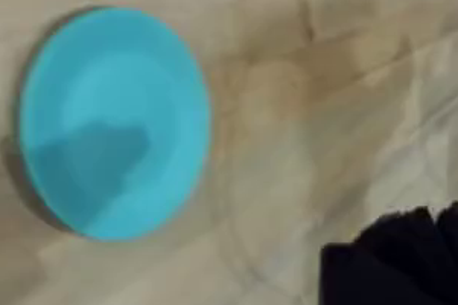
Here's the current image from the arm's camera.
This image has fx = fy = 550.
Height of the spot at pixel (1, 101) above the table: 0 inches
